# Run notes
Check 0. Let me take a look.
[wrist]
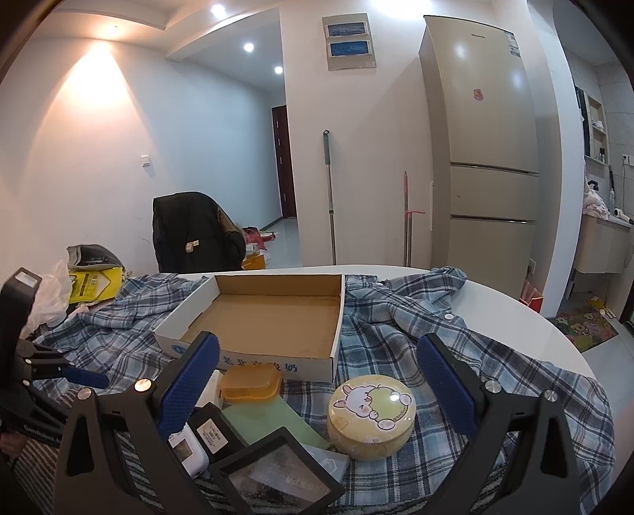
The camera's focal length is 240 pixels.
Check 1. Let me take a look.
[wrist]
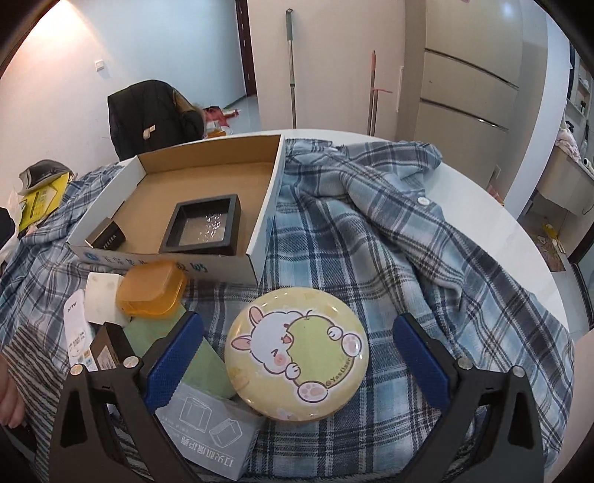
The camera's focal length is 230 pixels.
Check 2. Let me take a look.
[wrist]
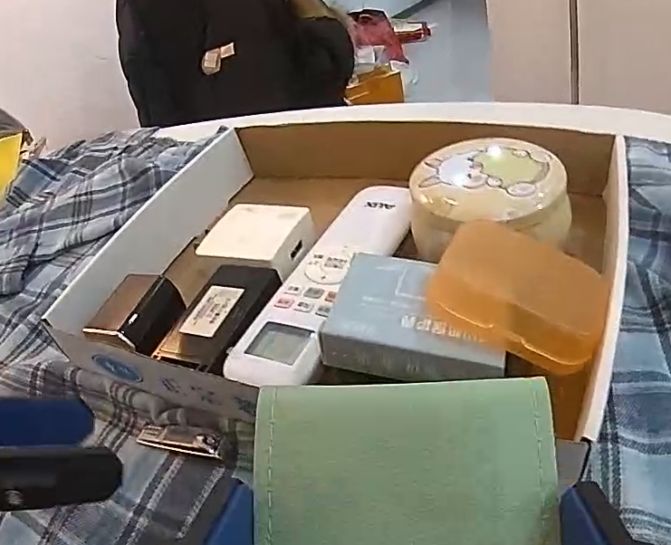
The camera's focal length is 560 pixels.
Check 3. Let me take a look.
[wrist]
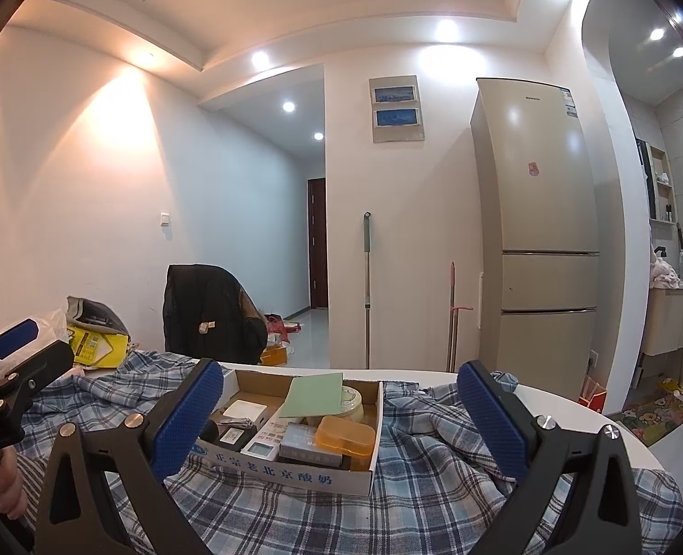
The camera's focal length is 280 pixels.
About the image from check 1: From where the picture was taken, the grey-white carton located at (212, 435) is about 8.5 cm away.
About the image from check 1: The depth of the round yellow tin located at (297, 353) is 9.5 cm.
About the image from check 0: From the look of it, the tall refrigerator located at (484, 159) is 84.3 cm from the camera.
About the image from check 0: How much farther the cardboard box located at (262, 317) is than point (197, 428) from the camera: 19.8 cm.
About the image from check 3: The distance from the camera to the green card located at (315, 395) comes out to 32.2 cm.
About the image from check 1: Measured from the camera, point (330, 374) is 8.8 cm away.
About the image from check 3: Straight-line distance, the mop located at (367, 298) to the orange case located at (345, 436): 142.5 cm.
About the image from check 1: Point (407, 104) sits 93.7 cm from the camera.
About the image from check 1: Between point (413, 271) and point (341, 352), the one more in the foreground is point (341, 352).
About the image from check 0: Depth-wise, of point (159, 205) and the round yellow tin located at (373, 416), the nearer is the round yellow tin located at (373, 416).
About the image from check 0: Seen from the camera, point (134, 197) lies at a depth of 154.1 cm.
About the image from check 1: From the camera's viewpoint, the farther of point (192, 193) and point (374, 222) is point (192, 193).
